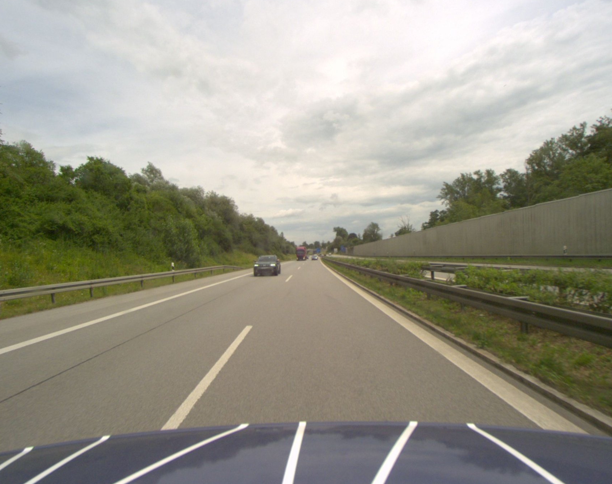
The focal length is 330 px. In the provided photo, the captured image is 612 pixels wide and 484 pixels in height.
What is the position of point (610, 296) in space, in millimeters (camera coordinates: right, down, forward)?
(4133, 750, 4484)

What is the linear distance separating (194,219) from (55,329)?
3560cm

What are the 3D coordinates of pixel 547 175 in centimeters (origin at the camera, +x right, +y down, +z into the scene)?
(5587, -1531, 7783)

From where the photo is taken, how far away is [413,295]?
10500mm

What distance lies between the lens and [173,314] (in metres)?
9.52

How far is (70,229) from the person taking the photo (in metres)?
21.4

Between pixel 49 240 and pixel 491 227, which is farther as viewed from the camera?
pixel 491 227

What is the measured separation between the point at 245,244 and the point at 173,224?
134 feet

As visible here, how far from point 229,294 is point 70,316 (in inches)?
228

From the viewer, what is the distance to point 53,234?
76.0ft

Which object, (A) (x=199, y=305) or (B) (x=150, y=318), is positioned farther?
(A) (x=199, y=305)

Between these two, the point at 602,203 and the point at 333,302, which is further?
the point at 602,203

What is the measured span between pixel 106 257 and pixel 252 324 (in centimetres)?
1926

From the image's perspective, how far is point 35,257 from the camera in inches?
707

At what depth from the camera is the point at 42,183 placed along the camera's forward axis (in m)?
23.2

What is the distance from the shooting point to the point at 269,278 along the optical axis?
22.8 m

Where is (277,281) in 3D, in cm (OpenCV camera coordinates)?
(-180, 249, 2007)

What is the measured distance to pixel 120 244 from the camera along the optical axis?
25.7 metres

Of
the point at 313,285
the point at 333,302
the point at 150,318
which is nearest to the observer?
the point at 150,318

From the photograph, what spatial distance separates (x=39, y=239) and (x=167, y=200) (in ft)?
75.5

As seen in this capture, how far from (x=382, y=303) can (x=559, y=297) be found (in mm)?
5430

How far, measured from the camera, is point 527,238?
27.3m

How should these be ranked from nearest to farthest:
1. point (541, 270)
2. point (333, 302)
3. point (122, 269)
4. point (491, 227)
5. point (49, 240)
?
point (333, 302) → point (541, 270) → point (49, 240) → point (122, 269) → point (491, 227)
